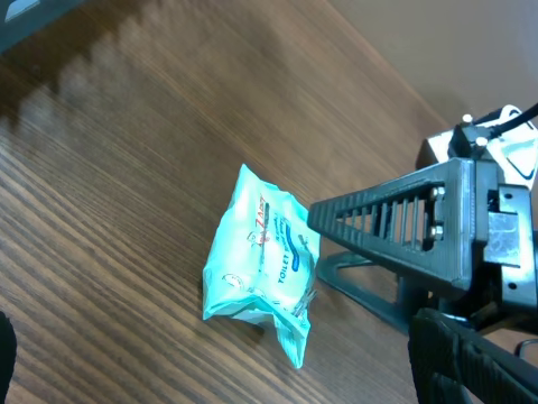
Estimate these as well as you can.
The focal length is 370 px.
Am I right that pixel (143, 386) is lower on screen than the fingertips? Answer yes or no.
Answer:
Yes.
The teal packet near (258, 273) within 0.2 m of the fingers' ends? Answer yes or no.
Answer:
Yes.
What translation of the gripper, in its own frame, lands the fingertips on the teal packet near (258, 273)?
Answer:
0.022 m to the right, 0.057 m down, 0.100 m forward.
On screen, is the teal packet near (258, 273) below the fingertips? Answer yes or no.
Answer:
No.
